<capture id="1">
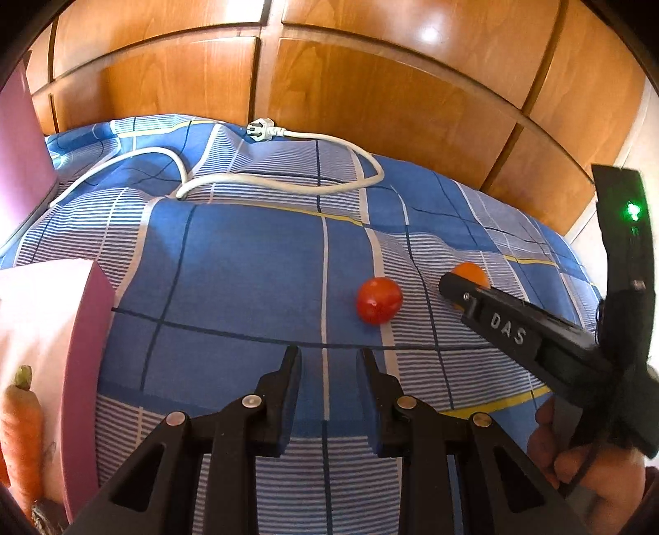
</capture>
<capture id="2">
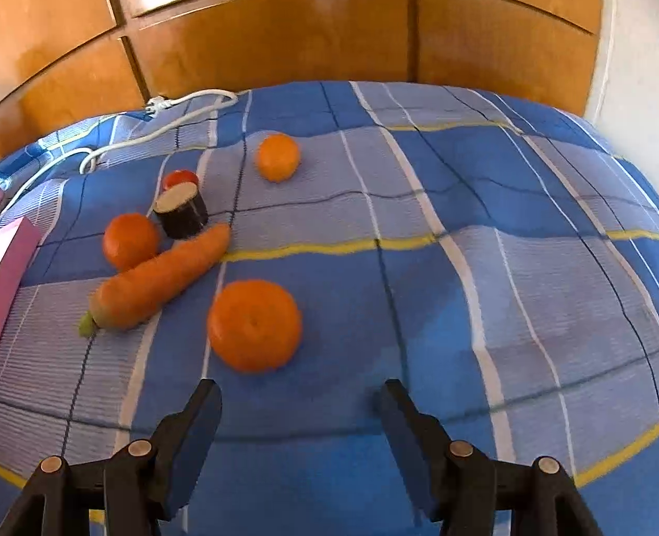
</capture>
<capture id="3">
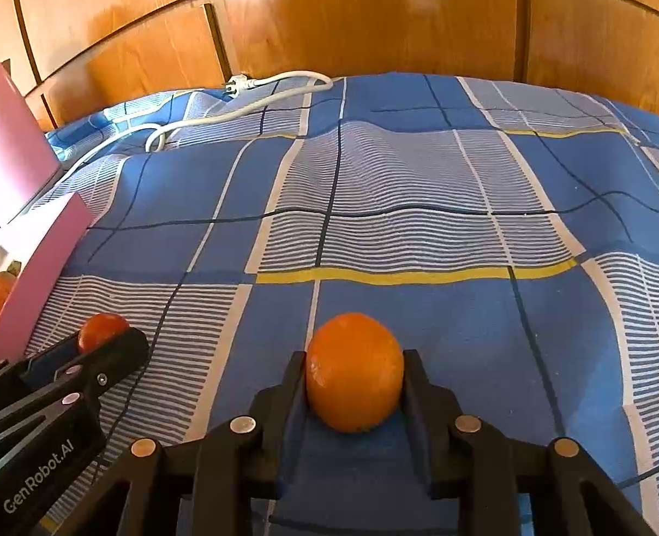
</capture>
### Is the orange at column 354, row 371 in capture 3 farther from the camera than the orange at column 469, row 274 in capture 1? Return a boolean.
False

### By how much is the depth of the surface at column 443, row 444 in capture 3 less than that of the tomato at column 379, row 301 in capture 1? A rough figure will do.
0.07 m

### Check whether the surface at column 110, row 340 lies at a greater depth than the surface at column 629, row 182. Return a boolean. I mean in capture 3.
False

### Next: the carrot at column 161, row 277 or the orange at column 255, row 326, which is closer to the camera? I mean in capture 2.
The orange

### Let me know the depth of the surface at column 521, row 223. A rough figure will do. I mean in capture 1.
0.31 m

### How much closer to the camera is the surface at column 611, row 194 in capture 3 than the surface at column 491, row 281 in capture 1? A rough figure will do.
0.05 m

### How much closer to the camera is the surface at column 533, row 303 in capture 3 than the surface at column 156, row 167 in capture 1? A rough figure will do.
0.08 m

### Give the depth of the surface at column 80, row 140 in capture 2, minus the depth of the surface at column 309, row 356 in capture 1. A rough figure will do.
0.23 m

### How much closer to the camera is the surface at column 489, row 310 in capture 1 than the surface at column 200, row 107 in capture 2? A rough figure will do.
0.23 m

